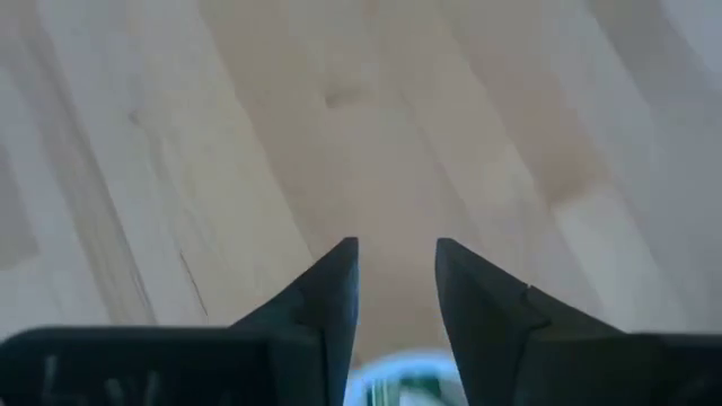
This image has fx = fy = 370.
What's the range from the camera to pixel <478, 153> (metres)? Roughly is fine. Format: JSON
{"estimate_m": 0.23}

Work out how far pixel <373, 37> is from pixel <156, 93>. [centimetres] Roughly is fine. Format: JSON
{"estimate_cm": 14}

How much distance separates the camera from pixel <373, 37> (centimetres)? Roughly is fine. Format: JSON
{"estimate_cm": 24}

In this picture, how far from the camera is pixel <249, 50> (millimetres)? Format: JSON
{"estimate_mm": 234}

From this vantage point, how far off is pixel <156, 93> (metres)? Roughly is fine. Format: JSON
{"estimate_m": 0.23}

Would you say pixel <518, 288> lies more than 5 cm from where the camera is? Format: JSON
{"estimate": true}

